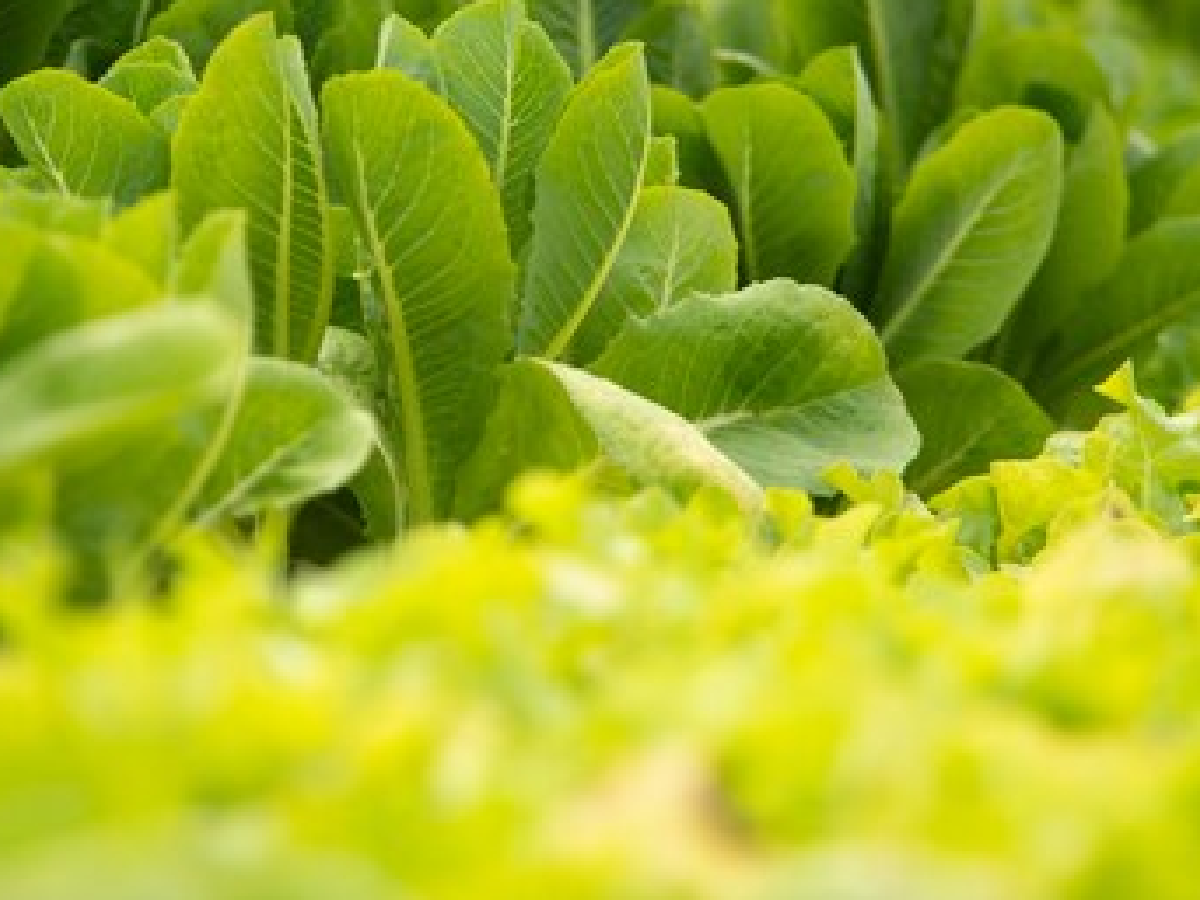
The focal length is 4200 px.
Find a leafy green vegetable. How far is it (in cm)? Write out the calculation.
Location: (421, 271)
Endpoints: (390, 71), (446, 513)
Size in the image = sqrt((446 - 390)^2 + (513 - 71)^2) = 446 px
True size ≈ 15.3 cm
Distance = focal length * true size / size in the image = 4200 * 15.3 / 446 = 144.1 cm
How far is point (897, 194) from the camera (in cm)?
171.4
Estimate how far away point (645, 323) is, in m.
1.475
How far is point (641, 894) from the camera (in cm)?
96.4
